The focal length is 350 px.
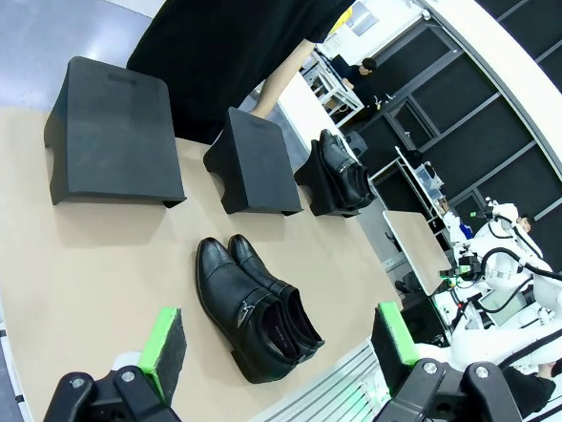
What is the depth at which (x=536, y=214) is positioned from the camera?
359.2 centimetres

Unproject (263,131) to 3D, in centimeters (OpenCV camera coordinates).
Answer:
(-4.4, -20.2, 86.4)

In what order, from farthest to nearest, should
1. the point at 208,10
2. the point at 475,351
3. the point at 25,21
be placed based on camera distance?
1. the point at 25,21
2. the point at 475,351
3. the point at 208,10

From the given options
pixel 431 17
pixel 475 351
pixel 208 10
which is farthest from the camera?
pixel 431 17

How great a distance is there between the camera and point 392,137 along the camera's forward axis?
487.7 centimetres

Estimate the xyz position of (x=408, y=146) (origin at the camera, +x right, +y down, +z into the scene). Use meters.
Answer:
(1.833, -0.929, 4.687)

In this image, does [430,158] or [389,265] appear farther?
[430,158]

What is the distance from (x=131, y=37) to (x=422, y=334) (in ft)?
10.141

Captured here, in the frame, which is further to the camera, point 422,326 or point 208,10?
point 422,326

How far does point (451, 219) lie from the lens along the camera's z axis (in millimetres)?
4201

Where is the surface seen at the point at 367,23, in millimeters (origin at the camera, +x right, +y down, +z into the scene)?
(1276, -2767, 4484)

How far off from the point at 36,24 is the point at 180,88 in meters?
1.881

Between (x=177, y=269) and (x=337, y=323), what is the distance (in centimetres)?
44.4

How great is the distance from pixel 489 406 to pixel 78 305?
46.0cm

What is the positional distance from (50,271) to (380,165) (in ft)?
16.644

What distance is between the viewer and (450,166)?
14.194 ft

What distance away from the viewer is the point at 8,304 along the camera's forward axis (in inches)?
12.35

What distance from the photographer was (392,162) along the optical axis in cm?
480.3

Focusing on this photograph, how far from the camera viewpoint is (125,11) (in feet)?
8.449

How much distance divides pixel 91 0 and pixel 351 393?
326.0cm

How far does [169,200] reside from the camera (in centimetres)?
55.7

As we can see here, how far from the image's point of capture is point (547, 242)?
11.490ft
